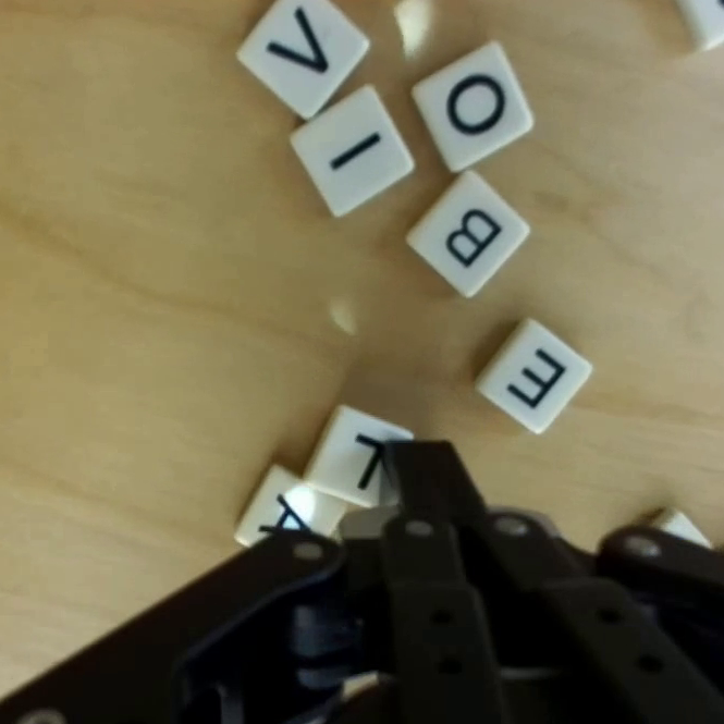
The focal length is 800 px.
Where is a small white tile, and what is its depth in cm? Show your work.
Location: (538, 371)
Edge pixels: (506, 412), (561, 340)
Size in pixels = √((561 − 506)² + (412 − 340)²) = 91 px
Actual size ≈ 1.9 cm
Distance = focal length × actual size / size in pixels = 800 × 1.9 / 91 = 16.7 cm
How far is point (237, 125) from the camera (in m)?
0.156
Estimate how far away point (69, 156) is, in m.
0.155
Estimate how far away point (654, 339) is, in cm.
17.4
